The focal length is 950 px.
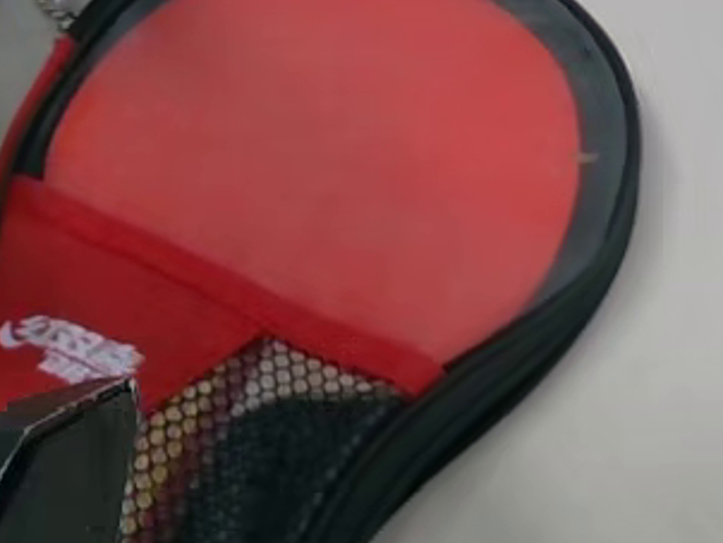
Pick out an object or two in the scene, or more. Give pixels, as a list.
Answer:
- black mesh [214, 539]

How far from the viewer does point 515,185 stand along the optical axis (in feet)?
0.842

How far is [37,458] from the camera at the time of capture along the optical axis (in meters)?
0.074

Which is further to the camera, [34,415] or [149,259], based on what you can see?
[149,259]

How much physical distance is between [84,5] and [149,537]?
0.546 ft

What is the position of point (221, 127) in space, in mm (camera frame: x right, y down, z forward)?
(-40, -40, 268)

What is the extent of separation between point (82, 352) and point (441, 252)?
9.4 centimetres

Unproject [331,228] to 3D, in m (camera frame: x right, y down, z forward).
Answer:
(-0.008, -0.011, 0.252)

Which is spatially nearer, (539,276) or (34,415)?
(34,415)

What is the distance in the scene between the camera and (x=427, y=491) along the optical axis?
22.0cm

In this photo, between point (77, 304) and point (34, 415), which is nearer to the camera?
point (34, 415)

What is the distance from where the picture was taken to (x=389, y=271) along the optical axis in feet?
0.799

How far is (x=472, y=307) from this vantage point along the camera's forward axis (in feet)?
0.783

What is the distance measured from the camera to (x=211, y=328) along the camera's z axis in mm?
232

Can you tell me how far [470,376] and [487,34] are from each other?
110 mm

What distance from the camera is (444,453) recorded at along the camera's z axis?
0.731 ft

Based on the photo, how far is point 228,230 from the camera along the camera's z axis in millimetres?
251

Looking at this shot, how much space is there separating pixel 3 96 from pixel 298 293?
0.376 ft
